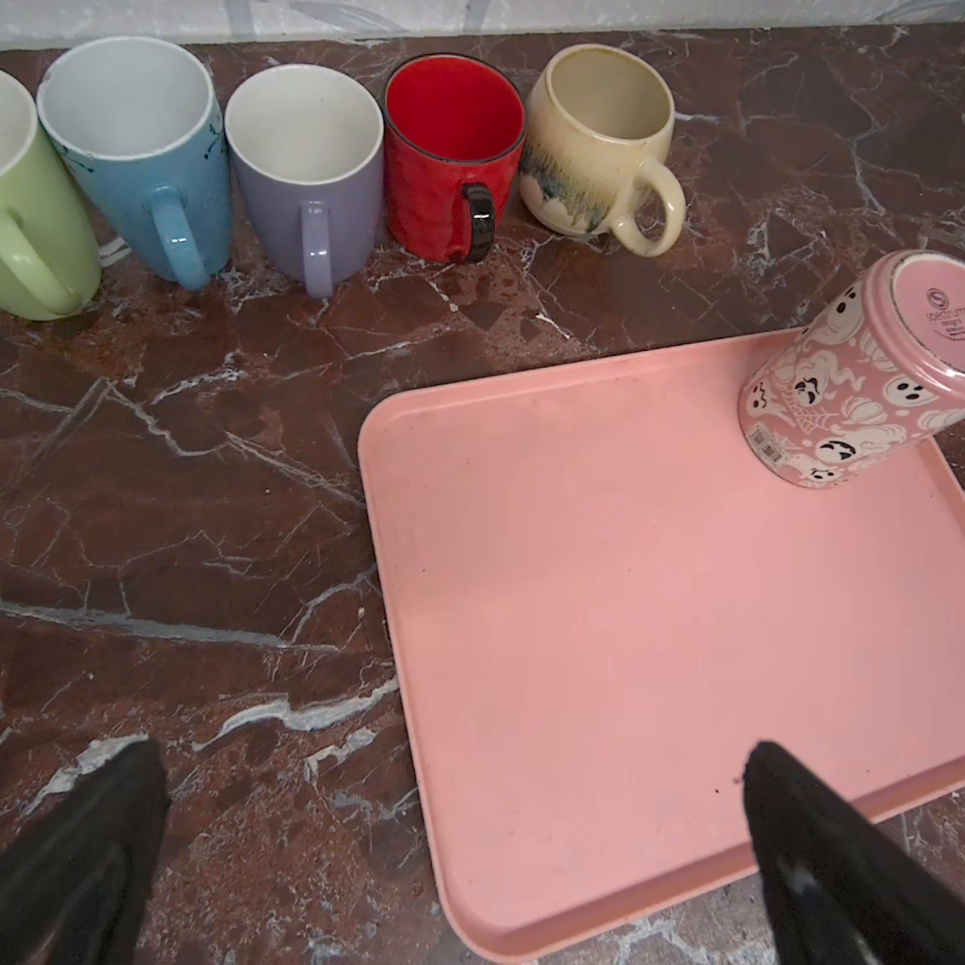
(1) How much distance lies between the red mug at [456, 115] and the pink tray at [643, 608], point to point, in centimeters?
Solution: 31.7cm.
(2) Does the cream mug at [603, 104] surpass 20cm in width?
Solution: Nope.
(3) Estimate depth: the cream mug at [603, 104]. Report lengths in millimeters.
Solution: 401mm.
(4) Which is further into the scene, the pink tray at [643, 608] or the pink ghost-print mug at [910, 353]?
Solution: The pink tray.
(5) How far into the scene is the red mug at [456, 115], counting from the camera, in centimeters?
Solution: 38.1cm.
